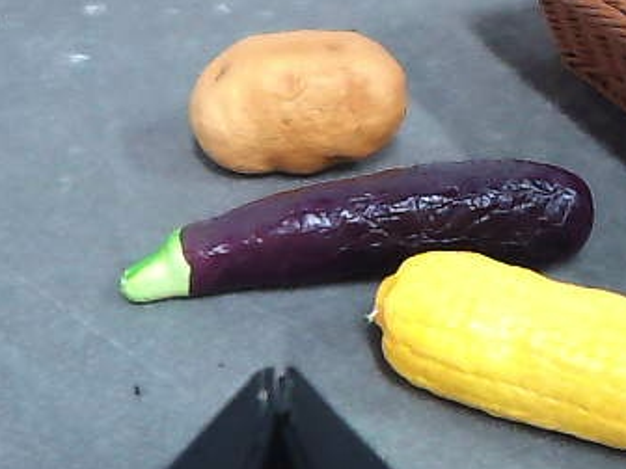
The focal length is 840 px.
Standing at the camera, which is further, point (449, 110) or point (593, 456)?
point (449, 110)

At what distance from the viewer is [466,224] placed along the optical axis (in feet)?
0.969

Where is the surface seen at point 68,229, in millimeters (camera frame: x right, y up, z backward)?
(-100, 2, -342)

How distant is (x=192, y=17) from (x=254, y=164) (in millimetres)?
191

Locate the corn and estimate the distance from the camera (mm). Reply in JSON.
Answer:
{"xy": [608, 365], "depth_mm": 231}

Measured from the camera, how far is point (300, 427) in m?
0.107

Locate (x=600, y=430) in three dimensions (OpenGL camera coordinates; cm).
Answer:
(7.9, -5.4, -23.7)

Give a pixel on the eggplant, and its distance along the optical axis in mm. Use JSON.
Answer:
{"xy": [384, 226], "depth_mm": 294}

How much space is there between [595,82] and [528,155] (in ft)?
0.208

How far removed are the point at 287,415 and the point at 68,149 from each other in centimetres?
30.9

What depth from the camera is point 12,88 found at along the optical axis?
1.454 ft

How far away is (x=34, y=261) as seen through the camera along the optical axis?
0.326m

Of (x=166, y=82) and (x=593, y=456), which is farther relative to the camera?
(x=166, y=82)

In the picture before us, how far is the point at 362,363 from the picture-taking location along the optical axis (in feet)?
0.922

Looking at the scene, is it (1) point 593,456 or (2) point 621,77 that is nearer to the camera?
(1) point 593,456

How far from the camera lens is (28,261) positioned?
0.326 metres

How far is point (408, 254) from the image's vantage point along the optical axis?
0.298 metres

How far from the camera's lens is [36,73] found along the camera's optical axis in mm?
458
